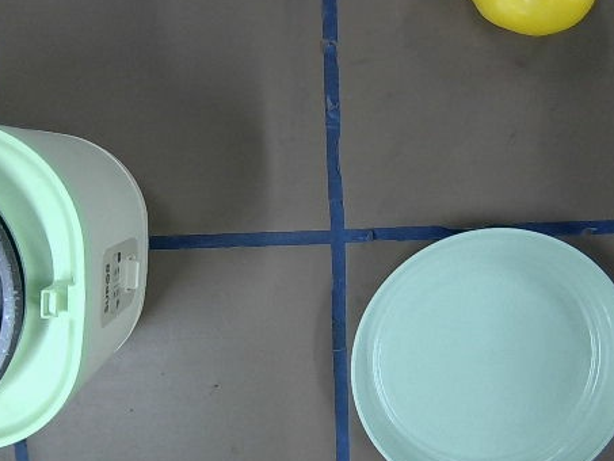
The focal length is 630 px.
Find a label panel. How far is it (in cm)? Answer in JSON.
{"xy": [122, 292], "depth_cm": 36.8}
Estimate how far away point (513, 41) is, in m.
0.427
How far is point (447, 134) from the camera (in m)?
0.438
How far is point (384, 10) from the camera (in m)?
0.425
